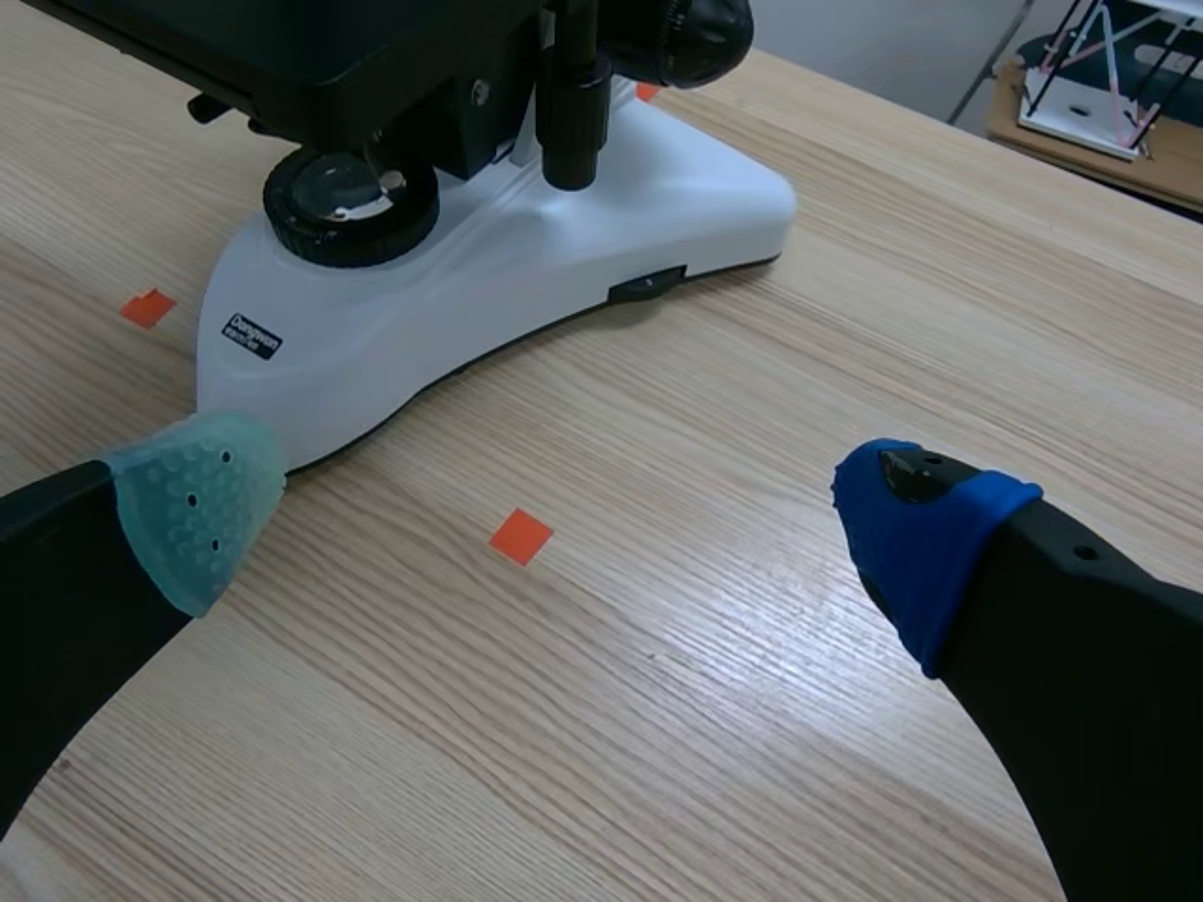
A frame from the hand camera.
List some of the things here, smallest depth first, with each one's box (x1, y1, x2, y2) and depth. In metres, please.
1. orange tape square: [491, 509, 555, 566], 0.301 m
2. orange tape square: [120, 289, 177, 329], 0.345 m

